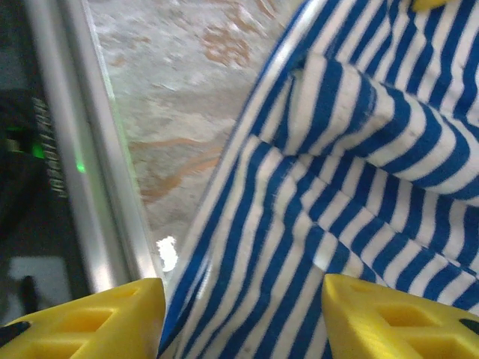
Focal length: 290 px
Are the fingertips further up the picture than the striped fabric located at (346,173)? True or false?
False.
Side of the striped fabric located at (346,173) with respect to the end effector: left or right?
The side of the gripper that the striped fabric located at (346,173) is on is the right.
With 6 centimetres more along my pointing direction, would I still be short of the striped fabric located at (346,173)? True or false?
false
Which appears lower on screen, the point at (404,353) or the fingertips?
In the image, the point at (404,353) appears lower than the fingertips.
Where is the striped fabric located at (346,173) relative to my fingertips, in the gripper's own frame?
Measured from the fingertips in gripper coordinates, the striped fabric located at (346,173) lies 3.9 centimetres to the right, 2.7 centimetres up and 3.0 centimetres forward.
